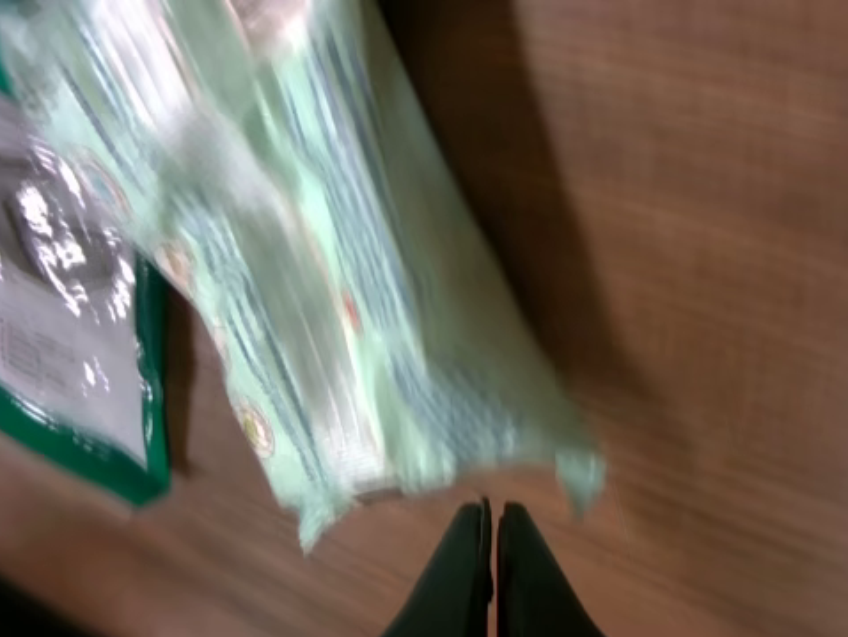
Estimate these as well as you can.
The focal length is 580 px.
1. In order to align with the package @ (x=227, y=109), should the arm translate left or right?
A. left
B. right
A.
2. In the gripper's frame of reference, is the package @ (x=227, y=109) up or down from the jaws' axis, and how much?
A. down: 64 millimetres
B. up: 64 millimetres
B.
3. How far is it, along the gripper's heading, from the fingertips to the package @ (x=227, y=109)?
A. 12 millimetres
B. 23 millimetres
B.
